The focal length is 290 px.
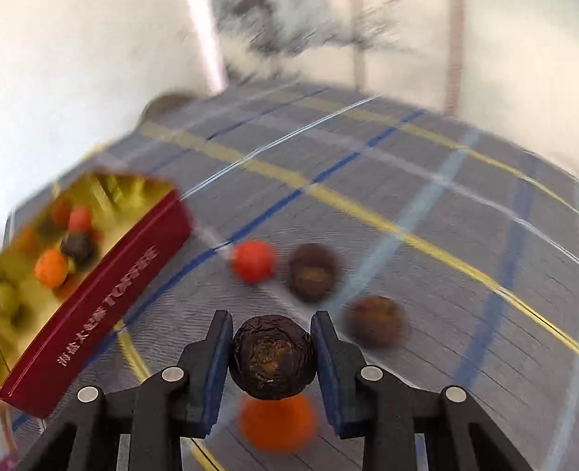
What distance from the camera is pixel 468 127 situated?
0.394 m

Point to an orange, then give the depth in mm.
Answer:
[276,422], 114 mm

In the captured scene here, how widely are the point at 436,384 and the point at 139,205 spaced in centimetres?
32.1

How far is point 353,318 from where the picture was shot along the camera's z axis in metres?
0.165

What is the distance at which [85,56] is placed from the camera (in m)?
1.029

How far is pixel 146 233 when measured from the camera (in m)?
0.204

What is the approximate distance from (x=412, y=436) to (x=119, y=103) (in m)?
1.814

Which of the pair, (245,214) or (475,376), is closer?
(475,376)

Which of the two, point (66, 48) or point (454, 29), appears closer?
point (454, 29)

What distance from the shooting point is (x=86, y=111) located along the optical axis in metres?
1.204

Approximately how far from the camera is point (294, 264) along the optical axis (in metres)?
0.188

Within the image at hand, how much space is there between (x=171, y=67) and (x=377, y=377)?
1.882m

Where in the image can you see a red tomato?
(253,261)

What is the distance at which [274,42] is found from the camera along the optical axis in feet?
3.897

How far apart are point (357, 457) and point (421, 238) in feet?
0.574

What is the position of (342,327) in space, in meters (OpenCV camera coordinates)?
(0.034, 0.059, 0.177)

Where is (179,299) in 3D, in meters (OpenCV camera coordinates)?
(-0.082, 0.048, 0.202)

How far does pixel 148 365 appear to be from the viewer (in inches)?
6.27

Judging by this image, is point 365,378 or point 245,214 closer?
point 365,378
